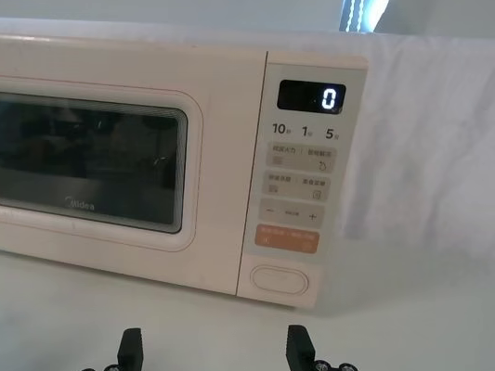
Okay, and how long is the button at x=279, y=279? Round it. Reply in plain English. The longest visible dimension of the button at x=279, y=279 is 6 cm.
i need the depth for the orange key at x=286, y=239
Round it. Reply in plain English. Seen from the camera, the orange key at x=286, y=239 lies at a depth of 35 cm.
